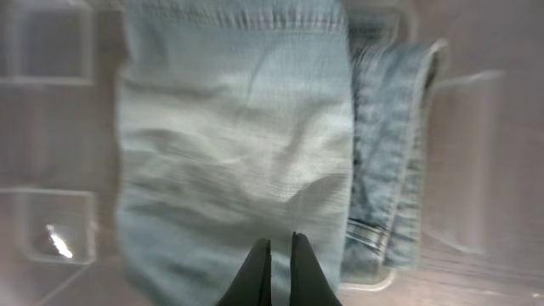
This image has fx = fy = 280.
- farther from viewpoint the spot at pixel (389,71) vs the spot at pixel (261,195): spot at pixel (261,195)
- viewer distance to the spot at pixel (288,167) (mm): 182
- the spot at pixel (32,234) depth (from camera) (mm): 272
- depth offset the spot at pixel (29,263) relative to the spot at pixel (309,70) (mm): 105
